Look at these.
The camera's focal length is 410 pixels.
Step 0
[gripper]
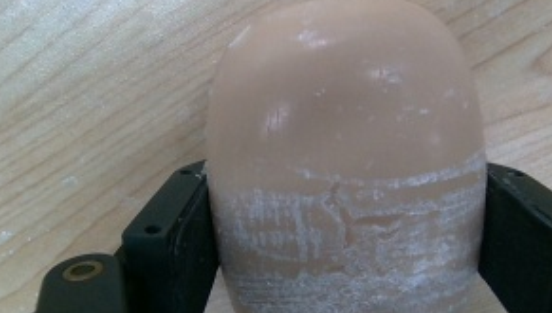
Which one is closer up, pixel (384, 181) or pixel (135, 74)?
pixel (384, 181)
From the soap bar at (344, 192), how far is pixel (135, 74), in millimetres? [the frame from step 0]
57 mm
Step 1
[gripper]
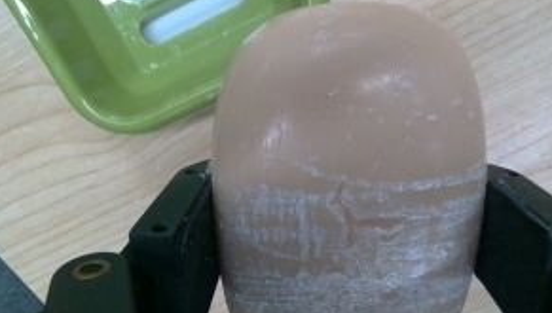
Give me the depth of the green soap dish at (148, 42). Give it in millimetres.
163 mm
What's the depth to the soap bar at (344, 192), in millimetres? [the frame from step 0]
66 mm
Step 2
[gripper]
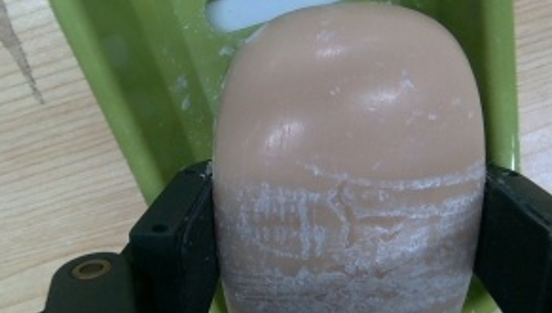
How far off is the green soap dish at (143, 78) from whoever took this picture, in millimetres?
104 mm
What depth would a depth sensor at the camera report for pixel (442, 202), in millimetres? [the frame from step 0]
67 mm
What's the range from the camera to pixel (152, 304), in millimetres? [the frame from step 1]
68 mm
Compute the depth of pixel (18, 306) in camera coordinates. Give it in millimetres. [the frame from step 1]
1066 mm
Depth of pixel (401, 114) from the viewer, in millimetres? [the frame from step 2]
64 mm
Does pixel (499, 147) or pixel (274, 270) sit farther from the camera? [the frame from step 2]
pixel (499, 147)
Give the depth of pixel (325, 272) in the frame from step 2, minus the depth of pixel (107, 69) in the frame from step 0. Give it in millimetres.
-24 mm
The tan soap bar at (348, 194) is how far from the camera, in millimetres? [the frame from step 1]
64 mm
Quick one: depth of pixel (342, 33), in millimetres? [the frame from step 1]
64 mm
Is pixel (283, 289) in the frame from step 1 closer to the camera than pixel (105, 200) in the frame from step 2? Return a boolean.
true
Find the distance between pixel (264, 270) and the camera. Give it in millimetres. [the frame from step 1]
72 mm
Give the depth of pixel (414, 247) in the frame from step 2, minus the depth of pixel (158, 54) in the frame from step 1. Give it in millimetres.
-94 mm
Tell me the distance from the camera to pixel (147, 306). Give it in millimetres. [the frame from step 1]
68 mm
